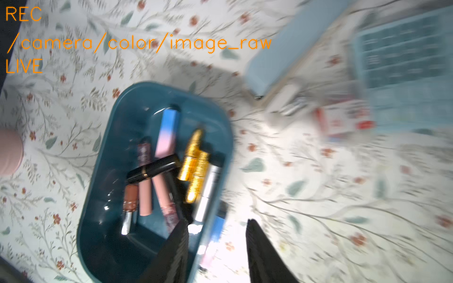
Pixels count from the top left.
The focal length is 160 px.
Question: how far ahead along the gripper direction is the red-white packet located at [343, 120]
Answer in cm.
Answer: About 11.1 centimeters.

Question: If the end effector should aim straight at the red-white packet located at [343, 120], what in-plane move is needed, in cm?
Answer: Right 14.1 centimeters, up 2.4 centimeters.

